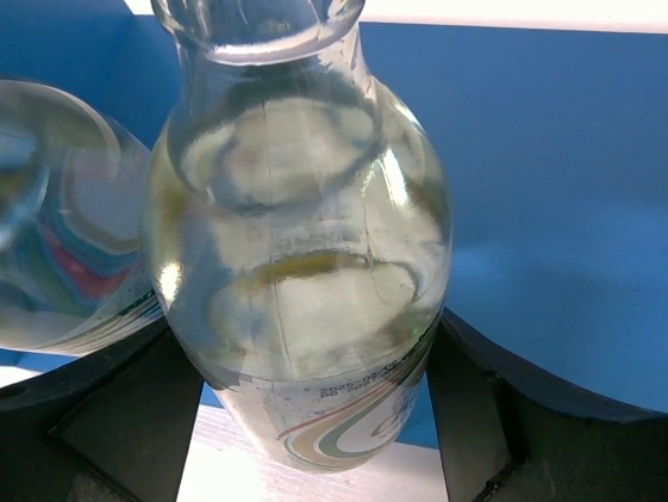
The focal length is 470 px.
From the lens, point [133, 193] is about 108 millimetres away.
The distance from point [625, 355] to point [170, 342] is 169 millimetres.
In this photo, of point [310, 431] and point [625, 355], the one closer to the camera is point [310, 431].
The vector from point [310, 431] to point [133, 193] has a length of 69 millimetres.
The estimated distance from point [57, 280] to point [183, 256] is 32 millimetres.
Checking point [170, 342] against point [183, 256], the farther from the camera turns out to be point [170, 342].
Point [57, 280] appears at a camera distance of 99 millimetres.
